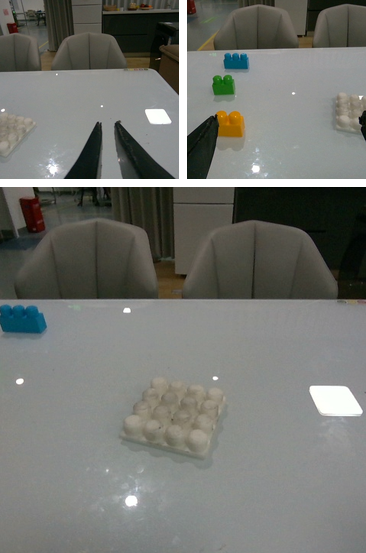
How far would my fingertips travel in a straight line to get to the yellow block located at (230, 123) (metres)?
0.320m.
